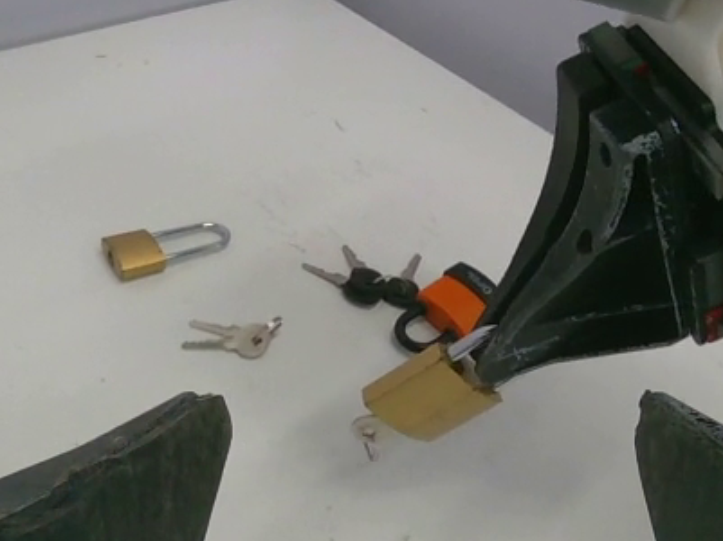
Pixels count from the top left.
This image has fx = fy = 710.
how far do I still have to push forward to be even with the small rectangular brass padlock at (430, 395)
7.8 cm

